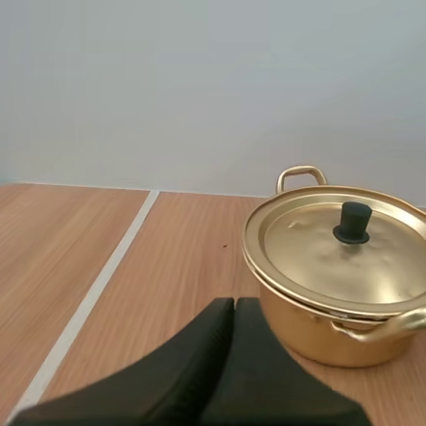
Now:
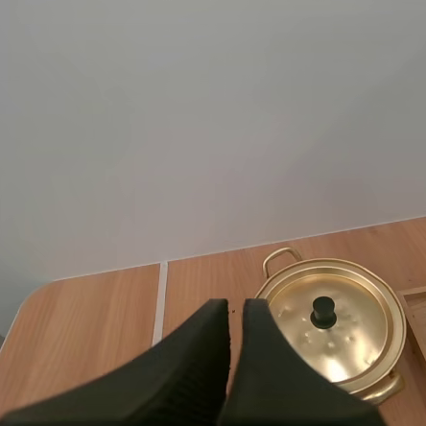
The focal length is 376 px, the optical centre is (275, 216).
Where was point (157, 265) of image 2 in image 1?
[146, 192]
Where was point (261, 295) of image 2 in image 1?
[269, 205]
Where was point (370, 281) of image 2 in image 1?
[416, 217]
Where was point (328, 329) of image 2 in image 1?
[356, 245]
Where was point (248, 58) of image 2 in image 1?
out of view
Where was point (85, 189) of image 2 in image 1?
[92, 60]
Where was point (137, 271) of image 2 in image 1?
[121, 193]
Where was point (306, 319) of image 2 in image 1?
[327, 231]
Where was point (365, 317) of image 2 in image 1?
[408, 248]
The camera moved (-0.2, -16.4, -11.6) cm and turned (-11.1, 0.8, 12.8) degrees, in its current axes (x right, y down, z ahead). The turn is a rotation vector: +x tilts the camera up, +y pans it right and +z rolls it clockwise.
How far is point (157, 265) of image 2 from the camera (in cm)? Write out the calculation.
Match in image 1: (146, 192)
Lens distortion: small
Without the rotation = (146, 192) rotated by (11.1, -0.8, -12.8) degrees = (126, 148)
Disparity in y = 148 - 265 = -117 px
Pixels from centre = 148 - 216 = -68 px
Depth = (focal length * move down - pixels from centre * move ahead) / disparity = (376 * (-16.4) - (-68) * (-11.6)) / (-117) = (-6166.4 - 788.8) / (-117) = -6955.2 / (-117) = 59.4 cm
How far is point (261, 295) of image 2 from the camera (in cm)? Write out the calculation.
Match in image 1: (269, 205)
Lens distortion: small
Without the rotation = (269, 205) rotated by (11.1, -0.8, -12.8) degrees = (253, 134)
Disparity in y = 134 - 295 = -161 px
Pixels from centre = 134 - 216 = -82 px
Depth = (focal length * move down - pixels from centre * move ahead) / disparity = (376 * (-16.4) - (-82) * (-11.6)) / (-161) = (-6166.4 - 951.2) / (-161) = -7117.6 / (-161) = 44.2 cm
